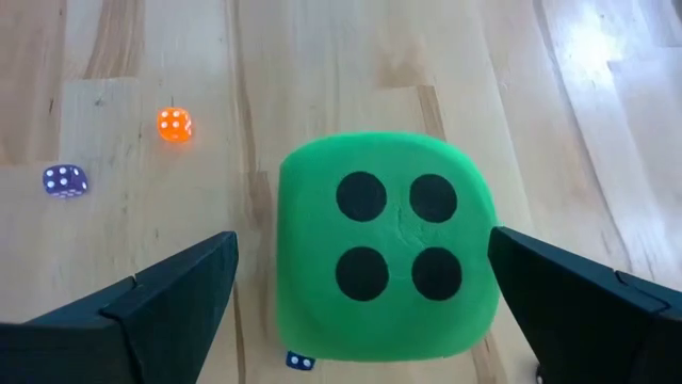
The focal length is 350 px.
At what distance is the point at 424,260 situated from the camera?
0.374 feet

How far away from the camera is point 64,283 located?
17.1cm

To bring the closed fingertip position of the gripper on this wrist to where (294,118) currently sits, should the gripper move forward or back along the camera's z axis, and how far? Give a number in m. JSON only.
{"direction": "forward", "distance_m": 0.097}

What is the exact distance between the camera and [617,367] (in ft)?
0.213

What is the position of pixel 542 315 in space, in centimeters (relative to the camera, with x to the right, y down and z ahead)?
(5.0, 3.1, 8.4)

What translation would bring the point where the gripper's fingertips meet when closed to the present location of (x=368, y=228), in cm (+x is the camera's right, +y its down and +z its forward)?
(-0.1, -0.6, 0.5)

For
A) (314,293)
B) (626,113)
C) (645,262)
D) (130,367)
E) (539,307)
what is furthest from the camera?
(626,113)

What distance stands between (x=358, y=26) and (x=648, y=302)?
0.213m

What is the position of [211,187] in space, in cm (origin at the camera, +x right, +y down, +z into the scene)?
(-7.0, -0.1, 19.0)

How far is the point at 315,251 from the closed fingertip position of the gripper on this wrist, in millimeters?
18

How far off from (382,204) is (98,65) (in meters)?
0.192

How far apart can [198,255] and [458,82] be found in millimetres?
199

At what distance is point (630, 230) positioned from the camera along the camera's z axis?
213 mm

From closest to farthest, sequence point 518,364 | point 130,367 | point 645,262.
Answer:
point 130,367, point 518,364, point 645,262

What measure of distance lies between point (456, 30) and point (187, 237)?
0.216 metres

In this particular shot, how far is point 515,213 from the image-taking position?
0.680 feet

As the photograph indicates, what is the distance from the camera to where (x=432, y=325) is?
0.364 feet

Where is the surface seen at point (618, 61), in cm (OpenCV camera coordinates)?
(19.9, -9.1, 24.5)

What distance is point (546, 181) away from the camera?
0.215 metres

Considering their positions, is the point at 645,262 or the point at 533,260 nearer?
the point at 533,260

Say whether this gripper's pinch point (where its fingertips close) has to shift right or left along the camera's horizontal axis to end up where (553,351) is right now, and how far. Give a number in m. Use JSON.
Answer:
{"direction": "right", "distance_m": 0.040}

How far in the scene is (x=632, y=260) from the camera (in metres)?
0.208

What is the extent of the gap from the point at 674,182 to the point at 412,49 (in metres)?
0.192

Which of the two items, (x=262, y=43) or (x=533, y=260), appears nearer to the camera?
(x=533, y=260)

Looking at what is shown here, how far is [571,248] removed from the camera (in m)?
0.206

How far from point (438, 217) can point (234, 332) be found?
0.396ft

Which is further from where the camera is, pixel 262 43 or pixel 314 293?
pixel 262 43
